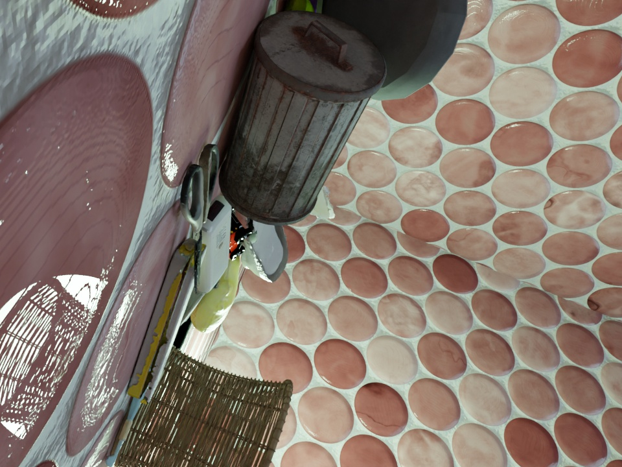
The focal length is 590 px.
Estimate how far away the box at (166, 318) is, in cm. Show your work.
Endpoints: (194, 239), (138, 399)
Physical span ≈ 19.7 cm
Span in the image = sqrt((194 - 138)^2 + (399 - 239)^2) = 170 px
Distance = focal length * physical span / span in the image = 590 * 19.7 / 170 = 68.4 cm
